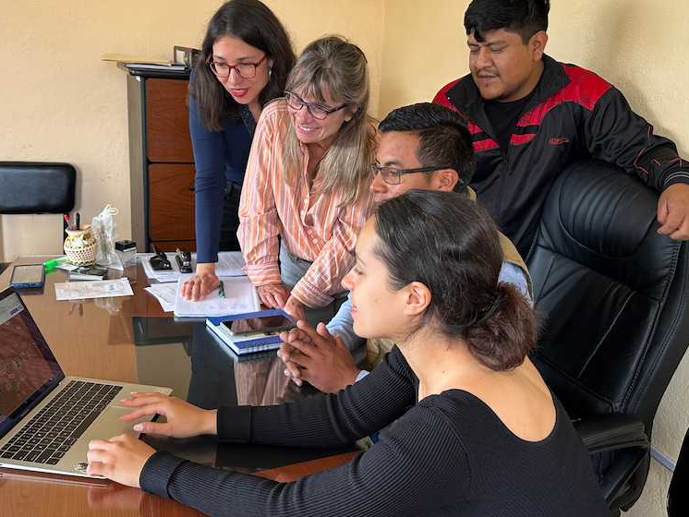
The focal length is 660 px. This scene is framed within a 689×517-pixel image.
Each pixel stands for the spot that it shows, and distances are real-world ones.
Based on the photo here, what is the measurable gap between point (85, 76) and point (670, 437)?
9.25 feet

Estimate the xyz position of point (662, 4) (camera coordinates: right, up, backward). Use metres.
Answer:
(0.81, 0.65, -1.71)

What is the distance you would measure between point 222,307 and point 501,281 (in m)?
0.80

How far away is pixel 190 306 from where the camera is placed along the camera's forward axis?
1.72 meters

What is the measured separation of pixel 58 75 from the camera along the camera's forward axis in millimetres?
3085

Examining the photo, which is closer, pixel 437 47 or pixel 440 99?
pixel 440 99

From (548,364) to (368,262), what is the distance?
801 mm

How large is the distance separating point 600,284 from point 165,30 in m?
2.47

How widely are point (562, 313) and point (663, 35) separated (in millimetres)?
774

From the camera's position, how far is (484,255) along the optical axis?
38.4 inches

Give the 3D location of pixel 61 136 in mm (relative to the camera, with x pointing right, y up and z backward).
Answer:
(-1349, 583, -3169)

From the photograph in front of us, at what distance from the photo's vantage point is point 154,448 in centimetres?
107

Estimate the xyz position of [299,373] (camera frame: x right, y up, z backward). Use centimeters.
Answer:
(-9, -24, -136)

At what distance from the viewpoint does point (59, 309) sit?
168cm

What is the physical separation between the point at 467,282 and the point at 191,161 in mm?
2225

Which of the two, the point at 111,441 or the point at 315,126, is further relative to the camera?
the point at 315,126

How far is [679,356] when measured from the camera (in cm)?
136

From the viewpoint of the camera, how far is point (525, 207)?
1.89 m

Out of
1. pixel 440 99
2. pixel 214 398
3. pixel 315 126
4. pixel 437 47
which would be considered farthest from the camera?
pixel 437 47

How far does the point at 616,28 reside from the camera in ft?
6.18

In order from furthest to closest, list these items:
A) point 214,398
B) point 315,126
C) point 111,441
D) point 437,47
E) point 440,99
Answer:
point 437,47, point 440,99, point 315,126, point 214,398, point 111,441

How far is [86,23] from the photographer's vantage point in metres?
3.06
